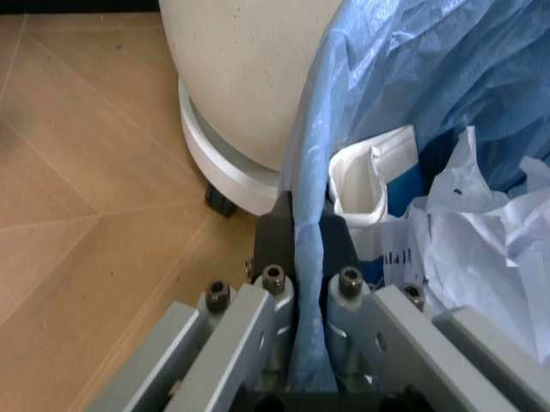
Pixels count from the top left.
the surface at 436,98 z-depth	18 centimetres
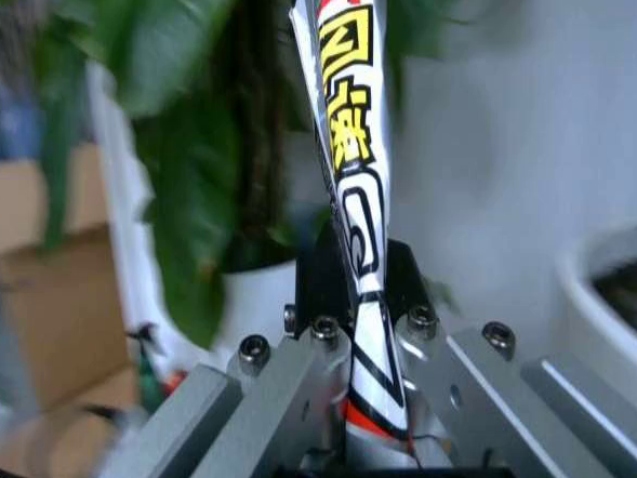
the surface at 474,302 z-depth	85 centimetres
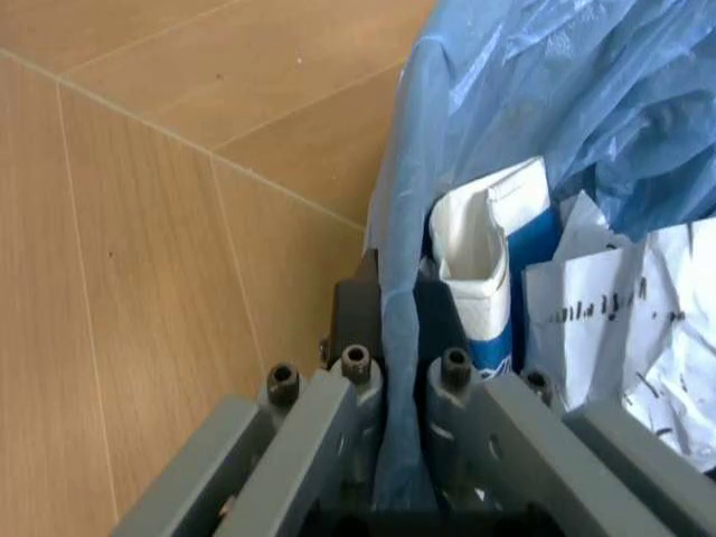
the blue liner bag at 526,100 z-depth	17 centimetres
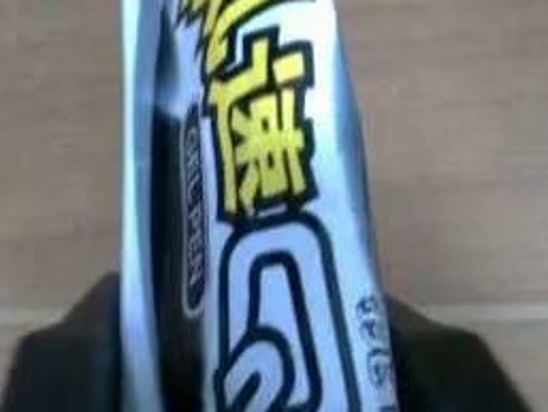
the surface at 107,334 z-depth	11 centimetres
